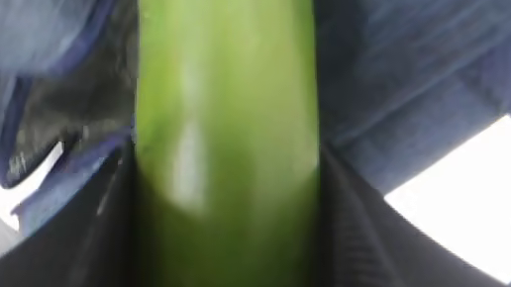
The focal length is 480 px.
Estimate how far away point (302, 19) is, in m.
0.099
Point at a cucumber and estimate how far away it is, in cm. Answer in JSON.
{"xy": [226, 105], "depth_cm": 9.0}
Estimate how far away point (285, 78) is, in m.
0.093
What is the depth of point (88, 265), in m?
0.072
